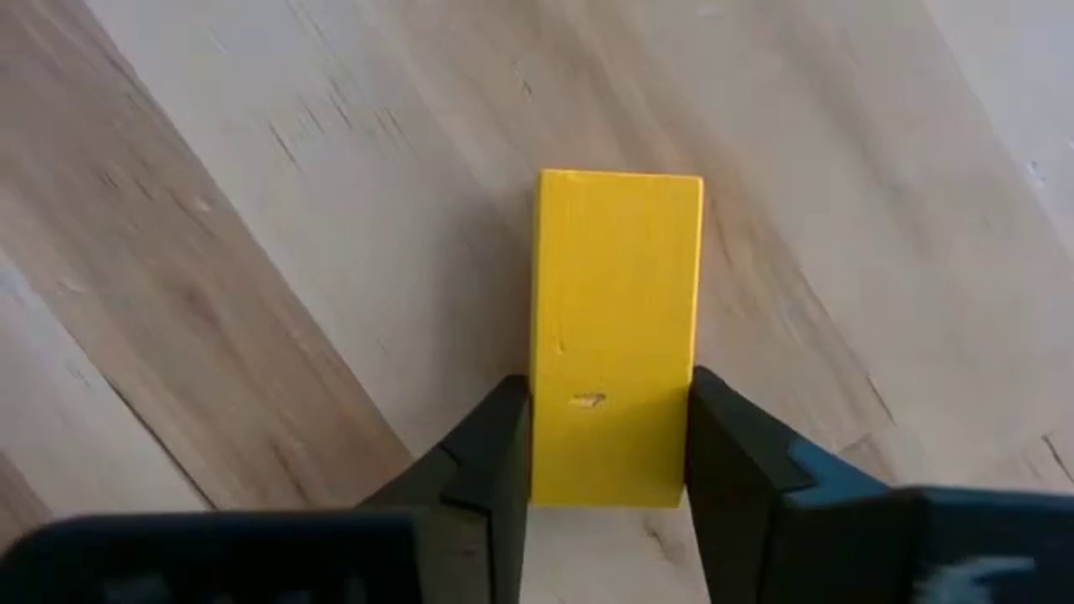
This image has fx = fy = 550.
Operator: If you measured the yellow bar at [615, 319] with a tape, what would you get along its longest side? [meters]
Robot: around 0.06 meters
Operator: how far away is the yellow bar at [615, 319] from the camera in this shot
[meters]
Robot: around 0.09 meters
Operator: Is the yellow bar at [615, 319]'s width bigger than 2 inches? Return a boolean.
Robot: false
